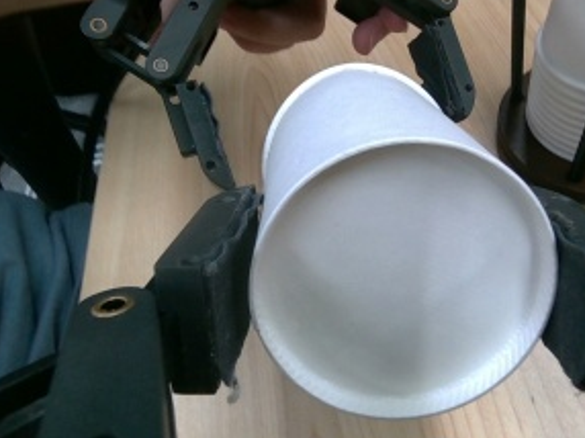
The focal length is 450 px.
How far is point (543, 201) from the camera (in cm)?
9.2
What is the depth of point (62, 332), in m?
0.26
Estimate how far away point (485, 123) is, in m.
0.28
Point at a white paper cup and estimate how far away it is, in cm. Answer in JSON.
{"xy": [406, 271], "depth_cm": 7.8}
